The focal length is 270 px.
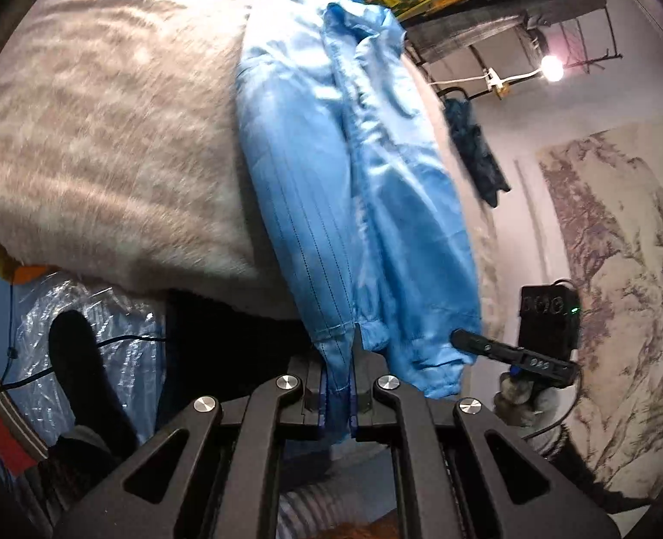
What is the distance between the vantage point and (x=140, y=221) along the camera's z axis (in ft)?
0.36

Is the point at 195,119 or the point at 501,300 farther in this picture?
the point at 501,300

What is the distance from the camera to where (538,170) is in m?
1.08

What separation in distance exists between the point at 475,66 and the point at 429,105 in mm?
1261

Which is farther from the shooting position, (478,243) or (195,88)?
(478,243)

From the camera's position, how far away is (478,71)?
3.740 feet

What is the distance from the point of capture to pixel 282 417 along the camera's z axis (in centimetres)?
7.0

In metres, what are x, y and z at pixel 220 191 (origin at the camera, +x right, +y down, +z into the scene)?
(-0.067, -0.047, 0.147)

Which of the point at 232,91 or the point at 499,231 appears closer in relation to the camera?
the point at 232,91

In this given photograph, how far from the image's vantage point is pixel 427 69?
1259mm

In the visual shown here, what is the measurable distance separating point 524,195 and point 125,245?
5.272 ft

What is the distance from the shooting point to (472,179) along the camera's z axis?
2.085 ft

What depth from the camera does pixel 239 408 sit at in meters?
0.07

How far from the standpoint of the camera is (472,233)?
49.7 cm

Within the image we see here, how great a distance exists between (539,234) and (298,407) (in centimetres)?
146.5

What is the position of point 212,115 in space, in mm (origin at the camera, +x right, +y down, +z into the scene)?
(-81, -104, 146)

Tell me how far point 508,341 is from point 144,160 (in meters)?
1.43
